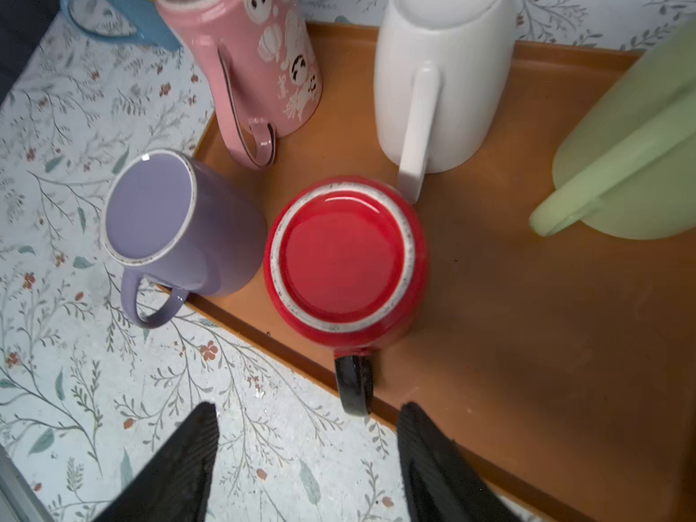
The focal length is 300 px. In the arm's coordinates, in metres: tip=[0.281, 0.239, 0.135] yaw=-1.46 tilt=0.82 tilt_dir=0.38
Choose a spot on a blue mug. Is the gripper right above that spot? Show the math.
Blue mug: at (143, 22)
Spot straight below the gripper: (345, 397)
Gap right in the image ≈ -0.190 m
Gap up in the image ≈ 0.309 m
Image right, in the arm's axes = (cos(yaw), sin(yaw)) = (cos(-1.46), sin(-1.46)) = (0.111, -0.994)
Image up, in the arm's axes = (-sin(yaw), cos(yaw)) = (0.994, 0.111)
Move = gap right × image right + gap up × image up = -0.190 × (0.111, -0.994) + 0.309 × (0.994, 0.111) = (0.286, 0.223) m
Goal = tip + move = (0.281, 0.239) + (0.286, 0.223) = (0.567, 0.462) m
Distance to move = √(0.286² + 0.223²) = 0.363 m
Lined up (within 0.02 m)? 0.363 ≥ 0.02, so no
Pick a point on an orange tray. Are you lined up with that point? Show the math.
Orange tray: at (569, 357)
Spot straight below the gripper: (345, 397)
Gap right in the image ≈ 0.123 m
Gap up in the image ≈ 0.018 m
Image right, in the arm's axes = (cos(yaw), sin(yaw)) = (cos(-1.46), sin(-1.46)) = (0.111, -0.994)
Image up, in the arm's axes = (-sin(yaw), cos(yaw)) = (0.994, 0.111)
Move = gap right × image right + gap up × image up = 0.123 × (0.111, -0.994) + 0.018 × (0.994, 0.111) = (0.032, -0.120) m
Goal = tip + move = (0.281, 0.239) + (0.032, -0.120) = (0.313, 0.119) m
Distance to move = √(0.032² + (-0.120)²) = 0.124 m
Lined up (within 0.02 m)? 0.124 ≥ 0.02, so no
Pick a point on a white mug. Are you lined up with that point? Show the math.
White mug: at (444, 57)
Spot straight below the gripper: (345, 397)
Gap right in the image ≈ 0.060 m
Gap up in the image ≈ 0.144 m
Image right, in the arm's axes = (cos(yaw), sin(yaw)) = (cos(-1.46), sin(-1.46)) = (0.111, -0.994)
Image up, in the arm's axes = (-sin(yaw), cos(yaw)) = (0.994, 0.111)
Move = gap right × image right + gap up × image up = 0.060 × (0.111, -0.994) + 0.144 × (0.994, 0.111) = (0.150, -0.044) m
Goal = tip + move = (0.281, 0.239) + (0.150, -0.044) = (0.431, 0.195) m
Distance to move = √(0.150² + (-0.044)²) = 0.156 m
Lined up (within 0.02 m)? 0.156 ≥ 0.02, so no
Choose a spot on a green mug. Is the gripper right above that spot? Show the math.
Green mug: at (652, 165)
Spot straight below the gripper: (345, 397)
Gap right in the image ≈ 0.145 m
Gap up in the image ≈ 0.095 m
Image right, in the arm's axes = (cos(yaw), sin(yaw)) = (cos(-1.46), sin(-1.46)) = (0.111, -0.994)
Image up, in the arm's axes = (-sin(yaw), cos(yaw)) = (0.994, 0.111)
Move = gap right × image right + gap up × image up = 0.145 × (0.111, -0.994) + 0.095 × (0.994, 0.111) = (0.111, -0.134) m
Goal = tip + move = (0.281, 0.239) + (0.111, -0.134) = (0.392, 0.105) m
Distance to move = √(0.111² + (-0.134)²) = 0.174 m
Lined up (within 0.02 m)? 0.174 ≥ 0.02, so no
